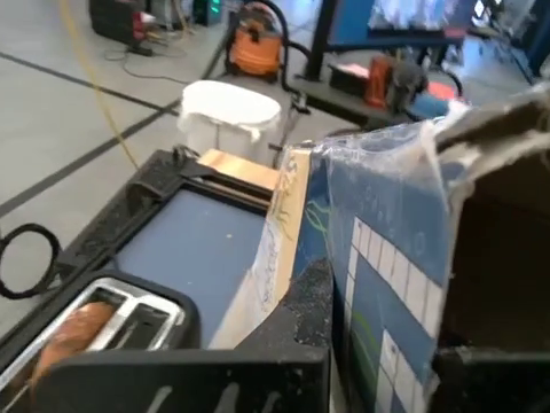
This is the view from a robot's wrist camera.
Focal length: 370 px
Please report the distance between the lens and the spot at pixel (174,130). 2.65 m
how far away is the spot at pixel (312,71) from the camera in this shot 1.03 m
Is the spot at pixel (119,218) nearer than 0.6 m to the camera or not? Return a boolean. false
